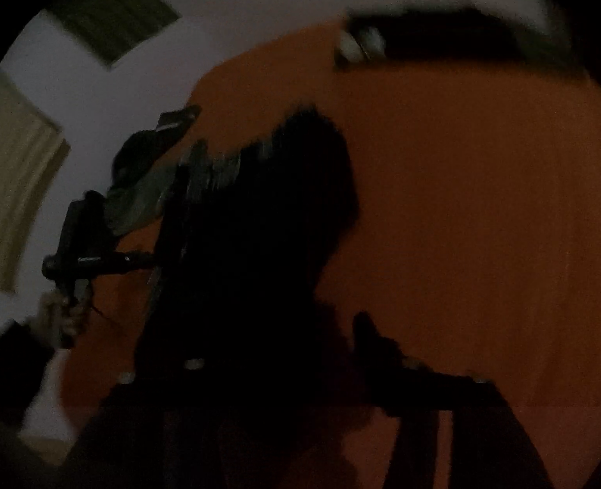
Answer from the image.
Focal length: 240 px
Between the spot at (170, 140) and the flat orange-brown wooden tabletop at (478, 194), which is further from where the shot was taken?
spot at (170, 140)
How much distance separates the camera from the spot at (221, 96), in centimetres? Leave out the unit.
63.8
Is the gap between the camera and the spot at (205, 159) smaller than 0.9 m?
Yes.
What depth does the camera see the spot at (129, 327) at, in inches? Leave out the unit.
14.0
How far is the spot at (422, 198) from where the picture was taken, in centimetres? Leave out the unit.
21.1
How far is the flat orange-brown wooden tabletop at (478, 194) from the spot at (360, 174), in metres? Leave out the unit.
0.131
